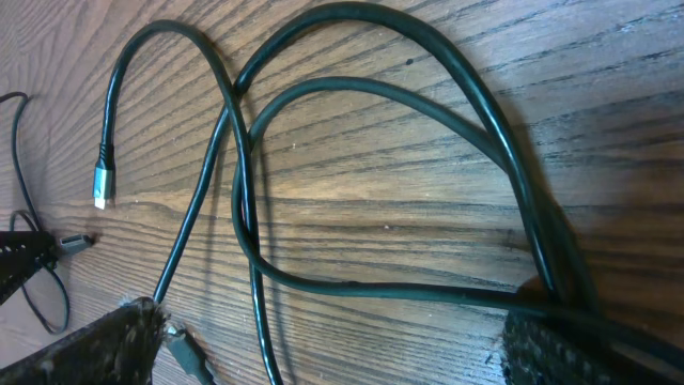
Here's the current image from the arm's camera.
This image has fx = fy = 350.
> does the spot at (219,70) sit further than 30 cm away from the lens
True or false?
false
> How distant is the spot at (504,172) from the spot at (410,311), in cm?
approximately 5.5 cm
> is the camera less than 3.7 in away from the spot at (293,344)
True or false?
false
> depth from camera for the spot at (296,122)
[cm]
approximately 13.0 cm
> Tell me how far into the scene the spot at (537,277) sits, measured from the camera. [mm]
approximately 92 mm
